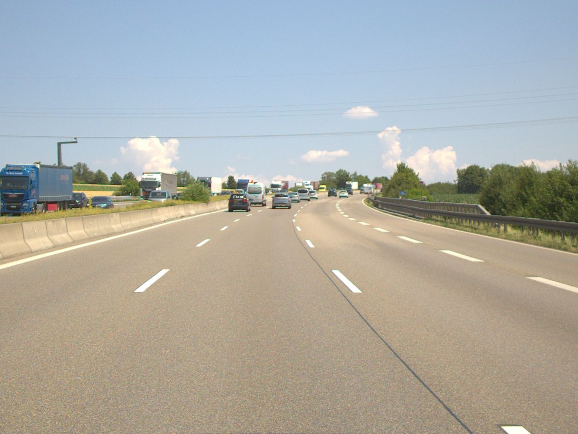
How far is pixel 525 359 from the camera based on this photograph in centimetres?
1213

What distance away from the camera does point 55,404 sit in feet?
30.3

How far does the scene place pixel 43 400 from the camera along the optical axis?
30.8ft

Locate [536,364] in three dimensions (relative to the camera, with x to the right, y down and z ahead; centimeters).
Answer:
(235, 139, 1180)

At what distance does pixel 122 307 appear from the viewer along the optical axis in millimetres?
17185

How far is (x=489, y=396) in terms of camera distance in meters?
9.76

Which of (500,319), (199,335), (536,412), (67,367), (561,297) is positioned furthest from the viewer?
(561,297)

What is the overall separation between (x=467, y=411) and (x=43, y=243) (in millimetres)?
25478

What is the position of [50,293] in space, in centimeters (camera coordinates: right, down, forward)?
(-375, 120, 1939)

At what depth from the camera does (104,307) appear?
17250 mm

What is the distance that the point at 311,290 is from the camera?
20.6 metres

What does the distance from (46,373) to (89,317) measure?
16.4ft

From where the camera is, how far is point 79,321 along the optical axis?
15310 mm

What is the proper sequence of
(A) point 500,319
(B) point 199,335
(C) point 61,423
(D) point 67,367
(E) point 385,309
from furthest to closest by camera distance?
(E) point 385,309
(A) point 500,319
(B) point 199,335
(D) point 67,367
(C) point 61,423

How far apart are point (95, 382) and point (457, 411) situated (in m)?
3.07

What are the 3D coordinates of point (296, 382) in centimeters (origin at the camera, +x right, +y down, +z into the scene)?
(7, 138, 1045)

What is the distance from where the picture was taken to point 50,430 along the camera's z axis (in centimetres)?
822

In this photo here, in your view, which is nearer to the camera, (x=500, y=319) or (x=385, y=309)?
(x=500, y=319)

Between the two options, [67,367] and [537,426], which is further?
[67,367]

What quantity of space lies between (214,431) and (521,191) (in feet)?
192

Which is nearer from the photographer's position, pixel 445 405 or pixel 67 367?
pixel 445 405

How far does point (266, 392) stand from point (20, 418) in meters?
2.10

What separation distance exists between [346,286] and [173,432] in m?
13.8
